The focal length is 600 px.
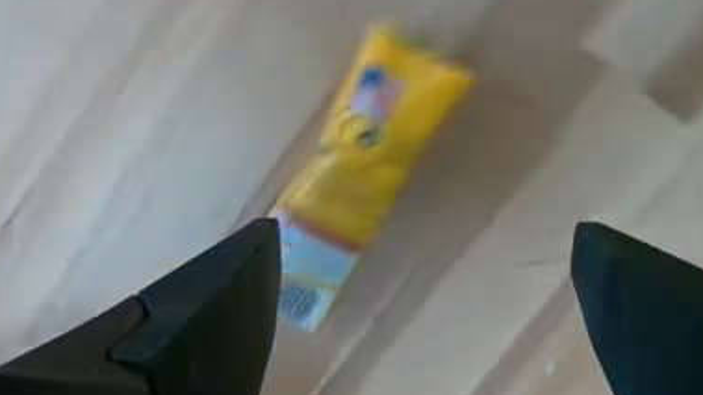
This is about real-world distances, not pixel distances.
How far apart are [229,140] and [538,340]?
0.404 feet

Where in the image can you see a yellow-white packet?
(364, 165)

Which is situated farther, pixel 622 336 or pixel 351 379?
pixel 351 379

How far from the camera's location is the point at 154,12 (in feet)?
0.63

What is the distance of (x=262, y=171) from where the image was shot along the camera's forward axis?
199 millimetres

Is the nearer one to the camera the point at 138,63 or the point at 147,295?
the point at 147,295

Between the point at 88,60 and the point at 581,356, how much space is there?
0.628ft

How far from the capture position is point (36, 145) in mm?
203

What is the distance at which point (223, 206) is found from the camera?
7.96 inches

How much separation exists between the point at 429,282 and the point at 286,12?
0.10 metres

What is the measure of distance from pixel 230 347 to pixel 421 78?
0.351 feet

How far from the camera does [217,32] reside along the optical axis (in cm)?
19.1

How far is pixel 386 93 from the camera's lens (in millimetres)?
168

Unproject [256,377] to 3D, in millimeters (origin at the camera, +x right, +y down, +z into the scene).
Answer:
(-15, 28, 97)

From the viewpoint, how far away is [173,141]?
199 mm

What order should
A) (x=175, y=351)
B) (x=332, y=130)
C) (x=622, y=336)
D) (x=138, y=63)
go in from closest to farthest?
(x=175, y=351), (x=622, y=336), (x=332, y=130), (x=138, y=63)

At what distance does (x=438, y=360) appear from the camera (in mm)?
207

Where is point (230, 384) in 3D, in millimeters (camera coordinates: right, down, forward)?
(-16, 25, 84)
